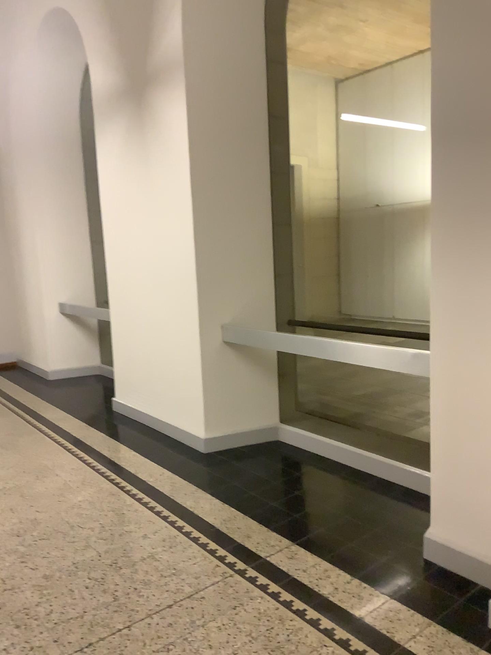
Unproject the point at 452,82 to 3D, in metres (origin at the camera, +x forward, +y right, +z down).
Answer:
(2.25, 0.86, -0.99)

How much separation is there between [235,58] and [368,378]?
2632 mm

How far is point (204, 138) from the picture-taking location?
3900mm

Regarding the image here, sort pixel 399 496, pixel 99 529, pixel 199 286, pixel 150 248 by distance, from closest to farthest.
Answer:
pixel 99 529 → pixel 399 496 → pixel 199 286 → pixel 150 248

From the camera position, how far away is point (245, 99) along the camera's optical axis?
13.0ft

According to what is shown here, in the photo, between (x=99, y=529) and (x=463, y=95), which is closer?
(x=463, y=95)

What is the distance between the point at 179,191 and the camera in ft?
13.1

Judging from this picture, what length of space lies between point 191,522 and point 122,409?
7.02ft

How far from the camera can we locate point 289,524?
9.69ft

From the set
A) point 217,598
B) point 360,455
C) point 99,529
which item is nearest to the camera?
point 217,598

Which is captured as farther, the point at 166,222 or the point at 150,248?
the point at 150,248

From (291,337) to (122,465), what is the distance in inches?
60.6

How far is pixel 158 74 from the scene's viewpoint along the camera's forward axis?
4.05 meters

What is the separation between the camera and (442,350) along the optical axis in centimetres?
244

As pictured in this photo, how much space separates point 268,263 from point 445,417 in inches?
80.8

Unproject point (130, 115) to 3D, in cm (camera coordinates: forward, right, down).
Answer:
(452, -95, -171)

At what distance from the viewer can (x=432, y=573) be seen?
2.45 metres

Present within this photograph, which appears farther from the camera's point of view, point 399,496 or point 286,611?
point 399,496

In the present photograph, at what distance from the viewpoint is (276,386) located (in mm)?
4355

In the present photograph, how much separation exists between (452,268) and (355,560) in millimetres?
1433

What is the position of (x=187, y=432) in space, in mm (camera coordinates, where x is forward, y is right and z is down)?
(4332, -461, 895)

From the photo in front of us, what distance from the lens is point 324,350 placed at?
10.7 ft

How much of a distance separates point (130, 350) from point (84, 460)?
119 cm
